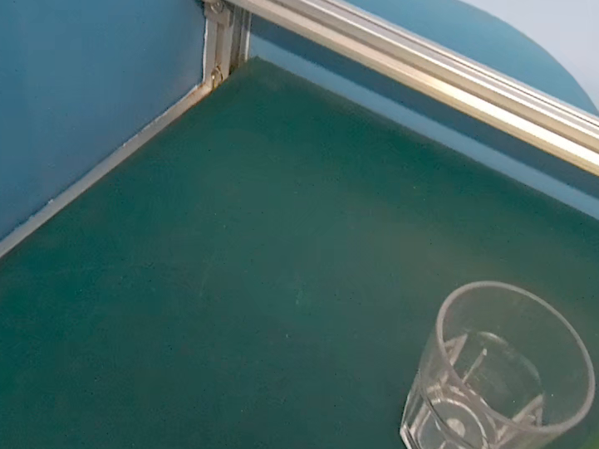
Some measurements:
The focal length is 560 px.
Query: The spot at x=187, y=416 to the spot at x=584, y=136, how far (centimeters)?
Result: approximately 35.3 cm
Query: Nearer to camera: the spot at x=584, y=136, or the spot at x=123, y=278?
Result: the spot at x=123, y=278
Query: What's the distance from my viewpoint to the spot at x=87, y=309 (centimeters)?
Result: approximately 34.0 cm
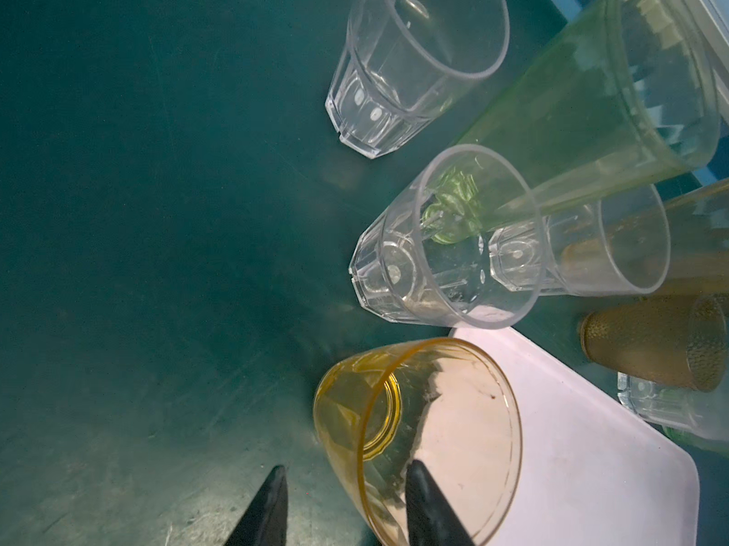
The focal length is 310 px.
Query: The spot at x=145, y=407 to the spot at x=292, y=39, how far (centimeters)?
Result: approximately 23.7 cm
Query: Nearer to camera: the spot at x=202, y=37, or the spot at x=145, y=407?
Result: the spot at x=145, y=407
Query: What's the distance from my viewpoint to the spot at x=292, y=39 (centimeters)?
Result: approximately 21.9 cm
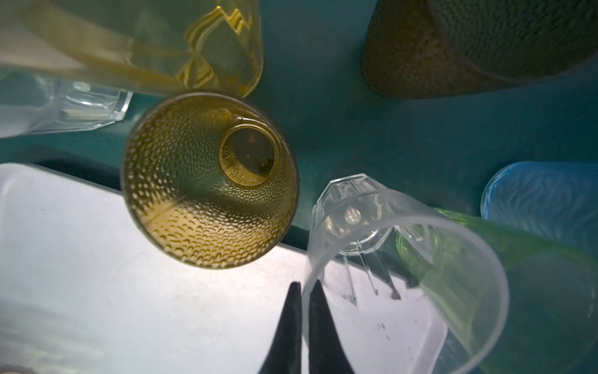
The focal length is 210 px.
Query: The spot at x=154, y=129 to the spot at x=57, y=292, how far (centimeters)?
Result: approximately 19.9 cm
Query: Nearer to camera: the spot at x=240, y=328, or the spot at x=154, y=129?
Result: the spot at x=154, y=129
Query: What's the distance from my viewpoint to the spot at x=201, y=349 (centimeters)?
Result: approximately 18.6 cm
